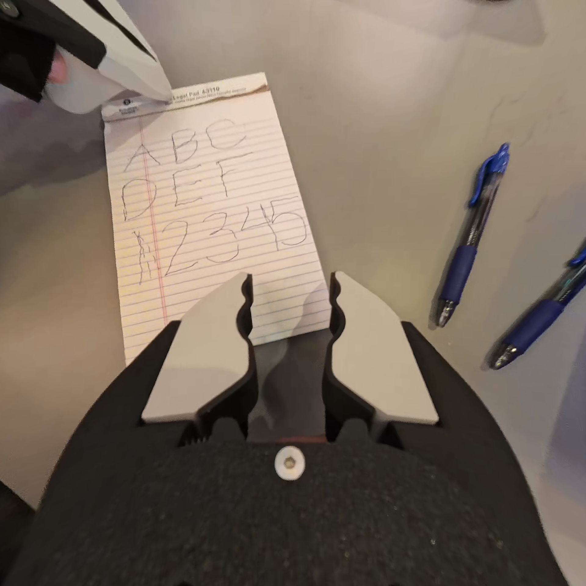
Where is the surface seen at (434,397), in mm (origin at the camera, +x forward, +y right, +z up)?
(66, 38, -28)

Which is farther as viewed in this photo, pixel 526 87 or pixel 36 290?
pixel 526 87

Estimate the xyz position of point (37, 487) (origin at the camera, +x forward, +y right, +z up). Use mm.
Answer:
(133, -138, -105)

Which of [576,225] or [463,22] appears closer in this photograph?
[576,225]

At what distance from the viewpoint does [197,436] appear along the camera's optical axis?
0.211 feet

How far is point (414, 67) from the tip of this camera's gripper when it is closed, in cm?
20.6

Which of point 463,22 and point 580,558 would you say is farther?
point 463,22

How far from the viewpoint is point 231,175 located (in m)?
0.176

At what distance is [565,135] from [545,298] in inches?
5.16

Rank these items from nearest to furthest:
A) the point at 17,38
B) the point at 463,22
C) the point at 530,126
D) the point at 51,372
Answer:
the point at 17,38, the point at 51,372, the point at 530,126, the point at 463,22

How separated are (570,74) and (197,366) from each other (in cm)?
34.0

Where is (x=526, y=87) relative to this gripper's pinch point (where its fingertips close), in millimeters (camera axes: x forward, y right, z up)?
(50, 184, 152)

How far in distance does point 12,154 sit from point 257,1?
23.7 cm

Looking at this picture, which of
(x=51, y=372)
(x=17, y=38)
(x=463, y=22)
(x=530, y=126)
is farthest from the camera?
(x=463, y=22)

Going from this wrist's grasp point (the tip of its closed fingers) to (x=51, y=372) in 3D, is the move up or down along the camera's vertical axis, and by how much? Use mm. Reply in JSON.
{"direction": "down", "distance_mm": 57}

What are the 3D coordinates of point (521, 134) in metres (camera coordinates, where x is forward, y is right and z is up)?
(0.183, 0.170, 0.118)

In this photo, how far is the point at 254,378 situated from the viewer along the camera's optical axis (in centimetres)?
7.2

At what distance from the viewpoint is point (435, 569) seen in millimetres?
38

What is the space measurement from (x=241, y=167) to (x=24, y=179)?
15.6 cm

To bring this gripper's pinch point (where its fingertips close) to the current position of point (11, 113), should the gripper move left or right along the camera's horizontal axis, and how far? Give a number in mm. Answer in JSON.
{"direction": "left", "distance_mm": 217}

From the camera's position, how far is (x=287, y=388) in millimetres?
144

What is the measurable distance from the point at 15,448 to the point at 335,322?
191 mm

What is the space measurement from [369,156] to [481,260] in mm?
105

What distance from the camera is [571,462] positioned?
134 millimetres

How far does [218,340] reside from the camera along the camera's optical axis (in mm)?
83

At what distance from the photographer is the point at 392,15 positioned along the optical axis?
0.212m

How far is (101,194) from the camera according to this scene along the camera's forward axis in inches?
6.85
